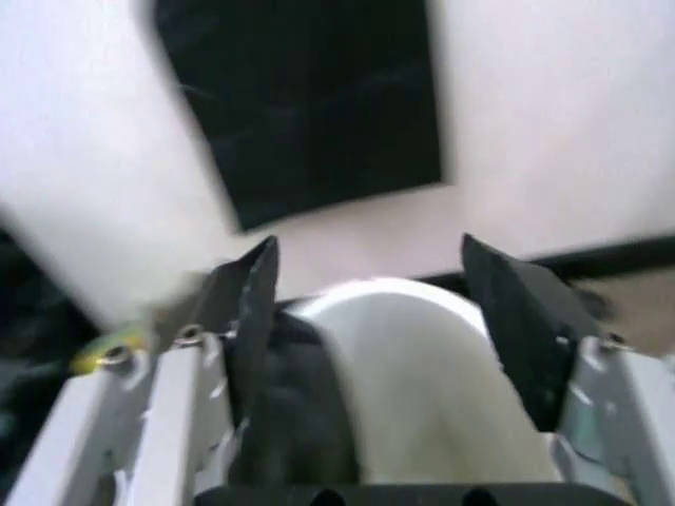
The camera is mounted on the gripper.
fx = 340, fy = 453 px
Which is closer to where the photo was taken from, pixel (x=168, y=35) or pixel (x=34, y=123)?
pixel (x=168, y=35)
Q: distance between pixel (x=400, y=119) and pixel (x=34, y=123) (m)? Digits only.
0.495
How far is pixel (x=116, y=195) from me, looking through this camera (m)? Digits only.
0.520
Relative to the camera, is pixel (x=336, y=311) nearer than pixel (x=16, y=127)? (yes/no)
Yes
What's the length of the vector from pixel (x=87, y=79) to pixel (x=336, y=311) (m)? Digits only.
0.389
Determine the distance from pixel (x=116, y=195) to pixel (x=168, y=35). Use m. Digits only.
0.241
Is it more than 0.9m from the camera to pixel (x=400, y=119)? (yes/no)
No
Work out how far pixel (x=87, y=79) is from the camera's viewpoint. Use m. Digits only.
0.430
